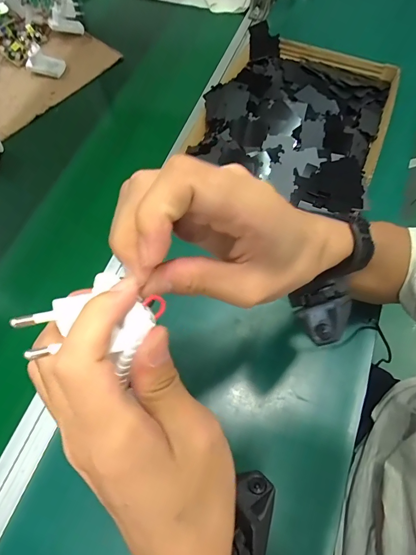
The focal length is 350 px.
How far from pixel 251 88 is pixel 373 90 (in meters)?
0.20

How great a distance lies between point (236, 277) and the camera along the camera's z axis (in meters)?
0.17

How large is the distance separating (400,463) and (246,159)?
41.5 centimetres

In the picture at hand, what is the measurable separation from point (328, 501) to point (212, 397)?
157mm

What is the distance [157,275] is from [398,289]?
0.934ft

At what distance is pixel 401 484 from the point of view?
389 millimetres

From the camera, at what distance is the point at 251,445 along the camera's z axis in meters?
0.38

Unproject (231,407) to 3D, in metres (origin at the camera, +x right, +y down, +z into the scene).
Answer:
(0.025, 0.142, 0.384)

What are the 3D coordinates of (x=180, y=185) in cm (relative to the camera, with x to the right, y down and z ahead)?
(-1.0, -3.4, 13.0)

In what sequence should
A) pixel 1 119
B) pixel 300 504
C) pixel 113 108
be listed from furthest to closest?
pixel 113 108 > pixel 1 119 > pixel 300 504

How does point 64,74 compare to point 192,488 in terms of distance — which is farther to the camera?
point 64,74

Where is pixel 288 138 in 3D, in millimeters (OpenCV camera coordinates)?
(112, -192, 489)

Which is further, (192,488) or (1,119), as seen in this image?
(1,119)

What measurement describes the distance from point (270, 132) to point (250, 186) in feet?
1.30

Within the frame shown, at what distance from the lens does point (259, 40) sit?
59.6cm

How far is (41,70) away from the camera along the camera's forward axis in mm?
625

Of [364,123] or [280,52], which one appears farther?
[280,52]

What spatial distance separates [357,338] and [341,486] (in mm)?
157

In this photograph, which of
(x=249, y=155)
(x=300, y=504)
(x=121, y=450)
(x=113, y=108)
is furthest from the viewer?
(x=113, y=108)

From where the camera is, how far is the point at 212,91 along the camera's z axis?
21.14 inches

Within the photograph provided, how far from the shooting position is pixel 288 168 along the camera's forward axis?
0.48 meters

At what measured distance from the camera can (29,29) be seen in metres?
0.66

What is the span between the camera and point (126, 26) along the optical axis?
2.777ft
